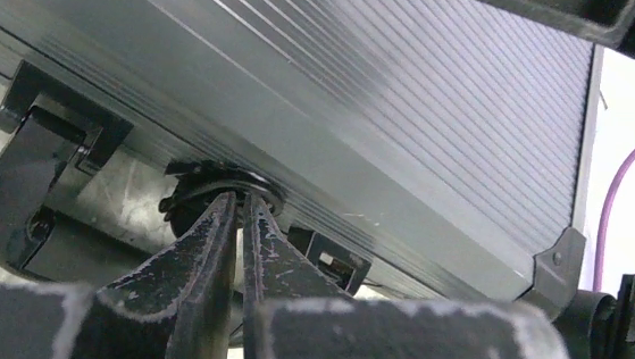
Operator: What depth would a depth sensor at the camera report for the spot at column 373, row 245 in metres? Just the number.
Robot: 0.194
Operator: Report the point-to-point distance between the spot at column 422, row 184 and the spot at column 286, row 138. Measure in metres. Just the number.
Robot: 0.055
Operator: how far apart the spot at column 521, row 98 and the spot at column 551, row 94
Measure in metres. Just the number.
Robot: 0.028
Operator: Depth to the spot at column 491, row 206, please. Measure in metres. Just the number.
Robot: 0.198
